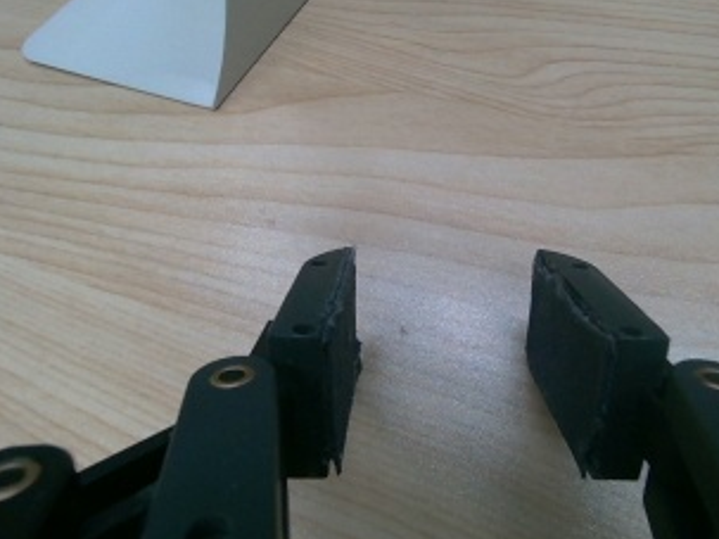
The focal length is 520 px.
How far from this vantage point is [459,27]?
0.543 ft

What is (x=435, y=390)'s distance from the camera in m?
0.11

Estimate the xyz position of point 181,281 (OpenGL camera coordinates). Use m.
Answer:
(-0.043, -0.003, -0.130)

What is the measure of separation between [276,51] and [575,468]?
0.492ft

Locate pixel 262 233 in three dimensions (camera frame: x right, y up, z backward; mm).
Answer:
(-24, 9, -134)

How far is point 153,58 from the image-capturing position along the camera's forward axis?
0.18 metres

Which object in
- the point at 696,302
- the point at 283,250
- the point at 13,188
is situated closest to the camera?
the point at 696,302

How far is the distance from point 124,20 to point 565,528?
20.8 centimetres

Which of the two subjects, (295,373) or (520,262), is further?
(520,262)

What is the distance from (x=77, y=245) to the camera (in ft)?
0.46

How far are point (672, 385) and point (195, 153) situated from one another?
13.3 centimetres

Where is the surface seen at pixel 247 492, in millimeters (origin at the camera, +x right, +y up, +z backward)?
(-11, -22, -52)

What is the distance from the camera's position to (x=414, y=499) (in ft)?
0.32

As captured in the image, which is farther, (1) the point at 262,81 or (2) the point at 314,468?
(1) the point at 262,81

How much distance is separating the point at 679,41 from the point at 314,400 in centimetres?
15.6

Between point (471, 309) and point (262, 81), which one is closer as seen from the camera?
point (471, 309)

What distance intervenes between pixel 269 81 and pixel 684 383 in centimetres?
14.3

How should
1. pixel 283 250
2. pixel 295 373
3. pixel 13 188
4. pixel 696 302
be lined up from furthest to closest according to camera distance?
pixel 13 188 → pixel 283 250 → pixel 696 302 → pixel 295 373

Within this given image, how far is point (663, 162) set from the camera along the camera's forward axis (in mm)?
127

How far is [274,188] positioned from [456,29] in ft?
0.27

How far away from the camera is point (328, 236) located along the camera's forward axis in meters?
0.13

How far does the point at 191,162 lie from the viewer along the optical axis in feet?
0.49

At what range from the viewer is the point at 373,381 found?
4.31 inches
